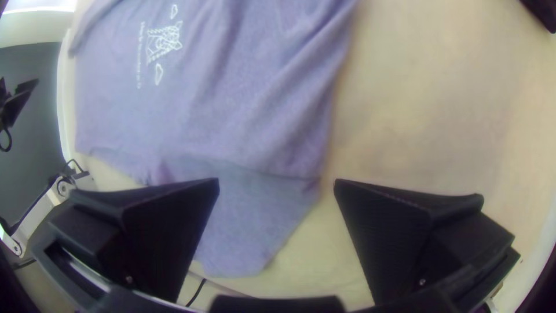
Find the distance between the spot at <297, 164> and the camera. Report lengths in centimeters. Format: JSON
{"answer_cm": 14.0}
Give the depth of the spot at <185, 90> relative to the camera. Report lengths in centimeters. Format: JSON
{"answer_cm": 16.3}
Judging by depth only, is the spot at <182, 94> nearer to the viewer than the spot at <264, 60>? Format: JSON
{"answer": false}
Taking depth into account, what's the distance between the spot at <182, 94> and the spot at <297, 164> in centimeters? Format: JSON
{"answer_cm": 11.9}
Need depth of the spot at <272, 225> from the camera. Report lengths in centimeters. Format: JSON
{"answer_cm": 15.8}
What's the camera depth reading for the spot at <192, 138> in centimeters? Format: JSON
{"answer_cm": 16.9}
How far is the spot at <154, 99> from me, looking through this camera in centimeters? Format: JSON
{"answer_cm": 18.0}
